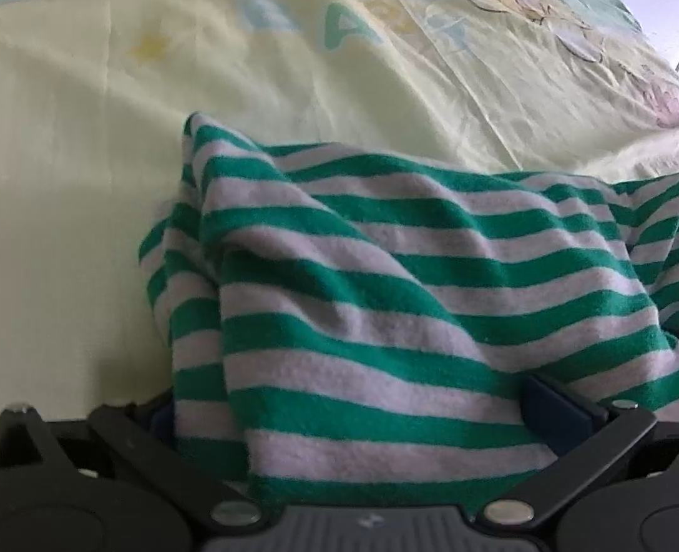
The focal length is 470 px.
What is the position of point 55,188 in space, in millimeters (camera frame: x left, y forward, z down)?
(124, 173, -37)

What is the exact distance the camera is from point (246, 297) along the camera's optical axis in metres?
0.117

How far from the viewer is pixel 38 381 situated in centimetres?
14.0

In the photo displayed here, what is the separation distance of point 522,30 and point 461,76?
0.116 m

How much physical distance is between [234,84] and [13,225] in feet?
0.422

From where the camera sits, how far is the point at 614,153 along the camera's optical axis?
0.277 metres

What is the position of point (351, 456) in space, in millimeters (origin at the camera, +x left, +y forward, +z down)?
(-2, 108, 44)

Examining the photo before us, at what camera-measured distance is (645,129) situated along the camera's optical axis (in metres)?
0.313

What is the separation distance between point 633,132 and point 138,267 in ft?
1.172

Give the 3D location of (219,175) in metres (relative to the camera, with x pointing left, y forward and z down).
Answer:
(0.035, 0.131, -0.029)

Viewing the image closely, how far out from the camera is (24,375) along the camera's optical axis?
139mm

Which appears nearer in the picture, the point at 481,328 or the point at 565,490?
the point at 565,490

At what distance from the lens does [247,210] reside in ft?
0.420

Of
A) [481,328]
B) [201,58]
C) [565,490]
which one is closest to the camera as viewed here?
[565,490]

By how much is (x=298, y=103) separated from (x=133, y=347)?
0.144 m

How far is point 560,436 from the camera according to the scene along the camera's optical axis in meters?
0.111

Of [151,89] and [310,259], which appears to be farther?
[151,89]

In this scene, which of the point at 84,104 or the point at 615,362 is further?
the point at 84,104

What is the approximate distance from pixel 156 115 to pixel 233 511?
189 millimetres

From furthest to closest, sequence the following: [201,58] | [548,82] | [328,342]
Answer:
1. [548,82]
2. [201,58]
3. [328,342]

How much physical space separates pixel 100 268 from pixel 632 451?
180 mm

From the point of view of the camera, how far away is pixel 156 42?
223 millimetres

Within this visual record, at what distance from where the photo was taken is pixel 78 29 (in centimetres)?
21.3
